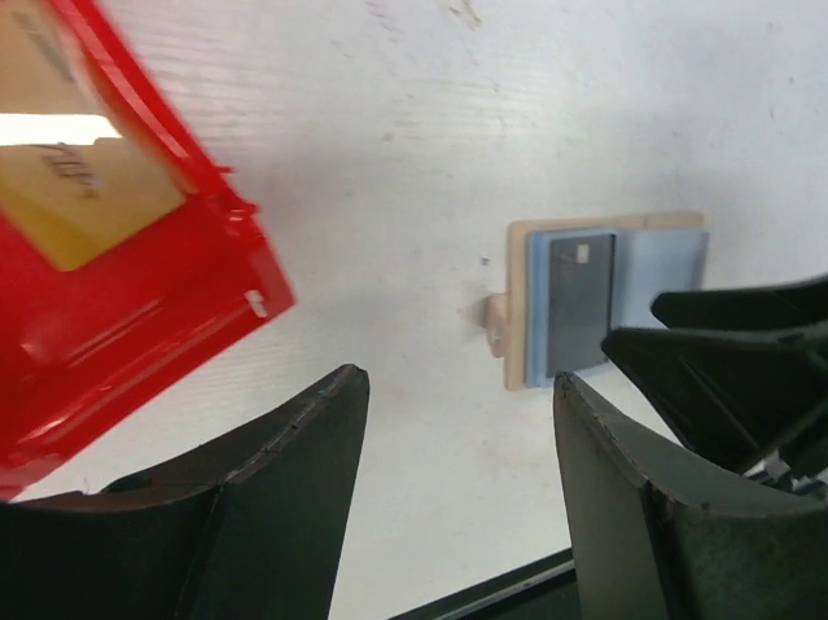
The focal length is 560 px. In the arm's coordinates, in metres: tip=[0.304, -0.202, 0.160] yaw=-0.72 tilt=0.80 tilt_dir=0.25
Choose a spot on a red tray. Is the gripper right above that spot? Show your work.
Red tray: pixel (61, 346)
Spot straight below the gripper: (314, 285)
Gap right in the picture ≈ -0.105 m
Gap up in the picture ≈ -0.015 m
Picture right, in the arm's axes = (cos(yaw), sin(yaw)) = (cos(-0.72), sin(-0.72)) = (0.752, -0.659)
Picture up, in the arm's axes = (-sin(yaw), cos(yaw)) = (0.659, 0.752)
Move = gap right × picture right + gap up × picture up = -0.105 × (0.752, -0.659) + (-0.015) × (0.659, 0.752) = (-0.089, 0.058) m
Goal = tip + move = (0.304, -0.202) + (-0.089, 0.058) = (0.215, -0.144) m
Distance to move = √((-0.089)² + 0.058²) = 0.106 m
Lined up (within 0.02 m)? 0.106 ≥ 0.02, so no
